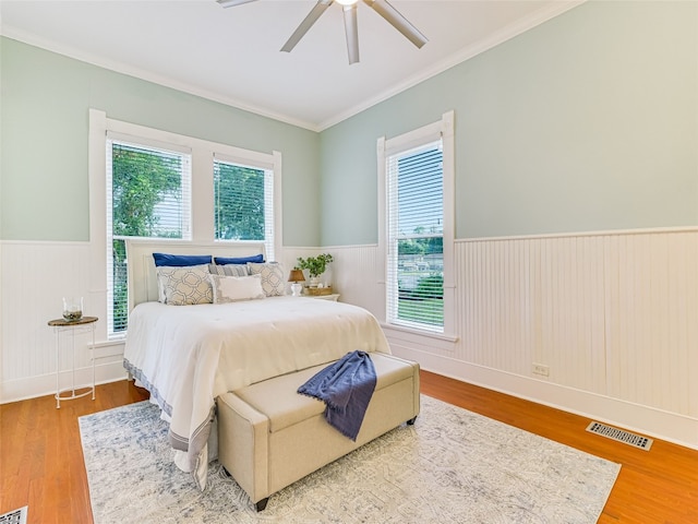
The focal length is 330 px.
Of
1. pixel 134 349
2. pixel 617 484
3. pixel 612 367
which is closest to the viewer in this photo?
pixel 617 484

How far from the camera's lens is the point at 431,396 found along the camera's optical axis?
2914 mm

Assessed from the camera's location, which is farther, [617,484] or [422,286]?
[422,286]

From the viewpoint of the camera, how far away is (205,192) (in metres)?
3.94

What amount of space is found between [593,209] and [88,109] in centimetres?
449

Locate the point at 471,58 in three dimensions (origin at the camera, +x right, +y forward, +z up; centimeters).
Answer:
(117, 319, 194)

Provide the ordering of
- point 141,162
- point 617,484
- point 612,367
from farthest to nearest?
1. point 141,162
2. point 612,367
3. point 617,484

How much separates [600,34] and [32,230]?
15.9 ft

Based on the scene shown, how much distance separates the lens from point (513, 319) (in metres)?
2.93

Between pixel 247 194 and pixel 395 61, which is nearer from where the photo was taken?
pixel 395 61

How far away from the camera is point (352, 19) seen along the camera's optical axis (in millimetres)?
2275

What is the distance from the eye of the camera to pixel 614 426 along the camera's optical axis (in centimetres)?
236

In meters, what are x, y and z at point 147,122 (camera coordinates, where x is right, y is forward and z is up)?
(-2.13, 3.53, 1.47)

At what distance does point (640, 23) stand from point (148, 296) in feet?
15.1

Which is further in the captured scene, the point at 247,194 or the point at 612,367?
the point at 247,194

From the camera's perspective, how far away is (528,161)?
2.84 m

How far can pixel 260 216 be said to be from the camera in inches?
177

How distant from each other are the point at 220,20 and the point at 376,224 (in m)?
2.51

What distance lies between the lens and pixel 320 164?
505cm

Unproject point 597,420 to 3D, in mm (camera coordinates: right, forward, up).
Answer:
(1811, 2438, -1158)

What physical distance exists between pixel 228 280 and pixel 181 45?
7.24 feet

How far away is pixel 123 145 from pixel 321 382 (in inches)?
126

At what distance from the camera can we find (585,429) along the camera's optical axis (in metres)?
2.32
